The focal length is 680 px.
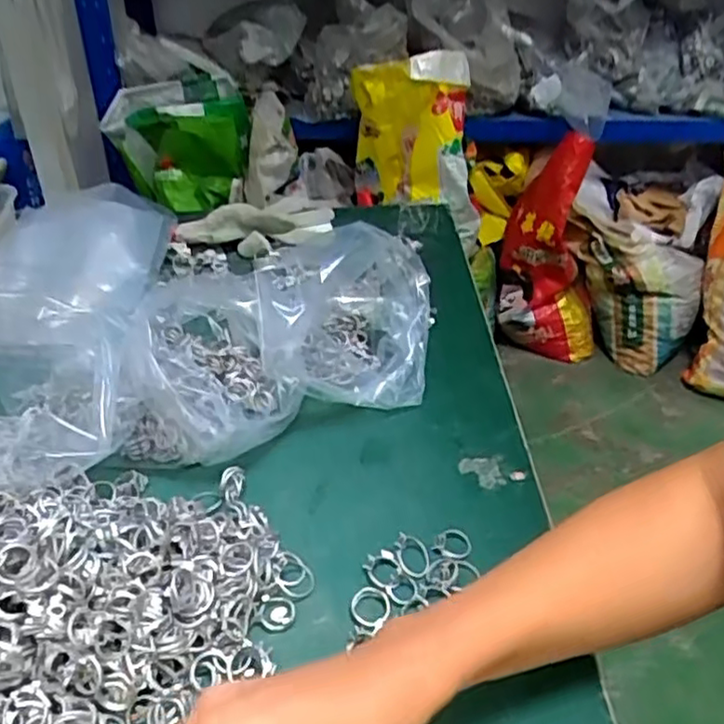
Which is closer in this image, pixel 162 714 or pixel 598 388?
pixel 162 714

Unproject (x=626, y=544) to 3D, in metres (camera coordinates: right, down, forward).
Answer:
(0.130, 0.090, 0.335)

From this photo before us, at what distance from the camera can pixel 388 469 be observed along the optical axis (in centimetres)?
49.5

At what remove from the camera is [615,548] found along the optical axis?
334mm

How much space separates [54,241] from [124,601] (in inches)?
16.94

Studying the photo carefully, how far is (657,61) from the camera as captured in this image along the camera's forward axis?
5.822 feet

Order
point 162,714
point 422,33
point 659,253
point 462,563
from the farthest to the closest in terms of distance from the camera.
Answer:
point 659,253 > point 422,33 > point 462,563 > point 162,714

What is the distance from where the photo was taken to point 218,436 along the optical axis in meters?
0.47

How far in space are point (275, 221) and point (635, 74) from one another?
1433 millimetres

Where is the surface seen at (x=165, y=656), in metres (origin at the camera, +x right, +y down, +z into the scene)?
(-0.102, 0.153, 0.355)

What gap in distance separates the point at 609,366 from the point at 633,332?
109 mm

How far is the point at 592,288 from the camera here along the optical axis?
1.85 metres

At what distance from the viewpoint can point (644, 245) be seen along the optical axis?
1.77 meters

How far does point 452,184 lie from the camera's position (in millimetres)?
1620

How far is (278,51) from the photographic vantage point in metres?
1.77

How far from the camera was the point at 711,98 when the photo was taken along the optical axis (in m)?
1.76

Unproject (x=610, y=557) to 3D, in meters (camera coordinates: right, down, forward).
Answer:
(0.120, 0.095, 0.331)

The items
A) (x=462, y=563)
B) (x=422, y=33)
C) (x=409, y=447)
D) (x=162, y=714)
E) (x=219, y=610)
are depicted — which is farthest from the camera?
(x=422, y=33)

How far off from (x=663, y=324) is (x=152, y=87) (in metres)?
1.43

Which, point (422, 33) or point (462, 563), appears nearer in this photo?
point (462, 563)

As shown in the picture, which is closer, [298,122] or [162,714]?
[162,714]

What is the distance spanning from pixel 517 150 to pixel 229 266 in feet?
4.40

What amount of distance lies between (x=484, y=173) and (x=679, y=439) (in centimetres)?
84.3
